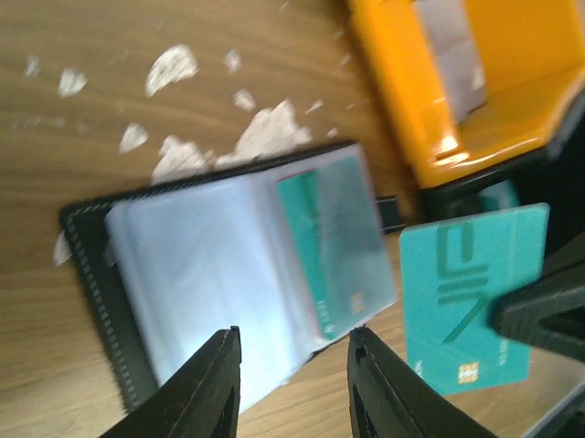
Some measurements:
depth check: the spot at pixel (317,361) beyond the spot at pixel (367,161)? Reply YES or NO. -> NO
How far from the spot at pixel (317,361) is the spot at pixel (14,158)? -> 0.161 metres
Estimate the distance between the camera and the spot at pixel (74,413). -> 0.123 metres
